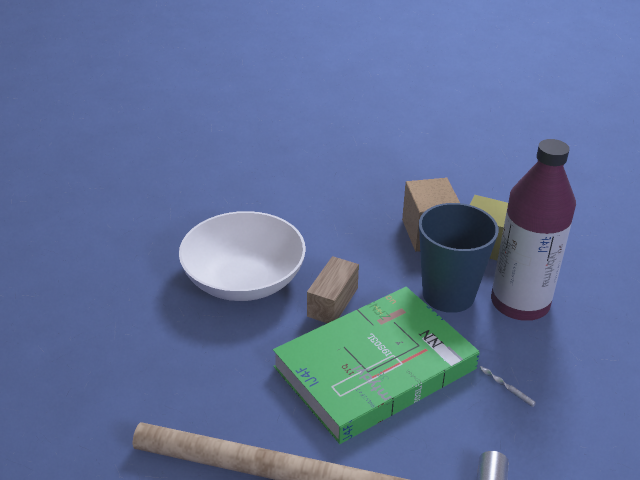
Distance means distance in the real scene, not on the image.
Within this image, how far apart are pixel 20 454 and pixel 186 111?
0.64 metres

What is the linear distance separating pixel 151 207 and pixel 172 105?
266 mm

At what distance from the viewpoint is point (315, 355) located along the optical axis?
0.85 metres

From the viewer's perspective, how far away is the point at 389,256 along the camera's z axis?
101.5 centimetres

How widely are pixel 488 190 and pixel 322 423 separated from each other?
45.6 centimetres

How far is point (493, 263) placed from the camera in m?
1.01

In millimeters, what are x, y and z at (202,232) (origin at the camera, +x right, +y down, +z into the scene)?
(-139, -9, 993)

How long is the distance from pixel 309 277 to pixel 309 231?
0.09 meters

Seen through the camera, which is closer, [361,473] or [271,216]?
[361,473]

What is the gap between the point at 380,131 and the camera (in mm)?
1242

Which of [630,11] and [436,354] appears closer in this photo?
[436,354]

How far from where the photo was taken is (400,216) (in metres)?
1.08

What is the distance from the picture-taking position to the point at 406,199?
1.04 m

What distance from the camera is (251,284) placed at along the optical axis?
966 millimetres

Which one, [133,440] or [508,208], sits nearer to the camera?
[133,440]

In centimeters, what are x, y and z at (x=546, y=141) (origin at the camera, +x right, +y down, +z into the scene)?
(22.6, -9.8, 83.6)

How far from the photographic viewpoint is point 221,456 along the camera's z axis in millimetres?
757
